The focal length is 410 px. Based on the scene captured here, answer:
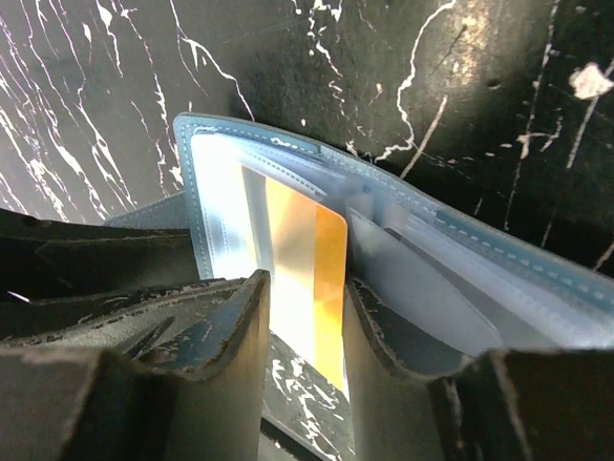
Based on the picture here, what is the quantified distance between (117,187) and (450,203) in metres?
0.208

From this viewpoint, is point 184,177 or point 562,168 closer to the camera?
point 562,168

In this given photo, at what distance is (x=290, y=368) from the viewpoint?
0.770 feet

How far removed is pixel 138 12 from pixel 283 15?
0.229ft

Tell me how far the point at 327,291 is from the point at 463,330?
4.9cm

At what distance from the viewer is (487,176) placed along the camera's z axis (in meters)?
0.100

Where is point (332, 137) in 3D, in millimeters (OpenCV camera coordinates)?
(8, -28, 124)

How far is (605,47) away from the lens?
7.3cm

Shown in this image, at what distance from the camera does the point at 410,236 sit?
12.1 cm

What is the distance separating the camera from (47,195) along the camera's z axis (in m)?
0.357

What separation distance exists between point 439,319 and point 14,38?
0.263m

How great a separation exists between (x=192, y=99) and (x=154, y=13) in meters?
0.031

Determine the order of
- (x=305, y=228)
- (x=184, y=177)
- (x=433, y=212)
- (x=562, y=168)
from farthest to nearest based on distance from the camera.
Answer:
(x=184, y=177)
(x=305, y=228)
(x=433, y=212)
(x=562, y=168)

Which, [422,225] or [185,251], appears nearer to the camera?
[422,225]

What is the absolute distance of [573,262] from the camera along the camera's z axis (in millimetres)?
98

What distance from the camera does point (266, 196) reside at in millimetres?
151

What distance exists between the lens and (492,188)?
10.1 centimetres

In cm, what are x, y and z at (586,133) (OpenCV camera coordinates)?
(5.7, -2.0, 8.2)

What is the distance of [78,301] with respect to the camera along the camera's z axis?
0.439ft

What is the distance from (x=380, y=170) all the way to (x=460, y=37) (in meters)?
0.041

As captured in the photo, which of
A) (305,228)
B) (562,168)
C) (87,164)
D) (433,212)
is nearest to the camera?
(562,168)

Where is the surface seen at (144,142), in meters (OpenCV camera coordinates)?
(-0.078, -0.042, 0.197)

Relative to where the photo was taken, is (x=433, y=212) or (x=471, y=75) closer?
(x=471, y=75)
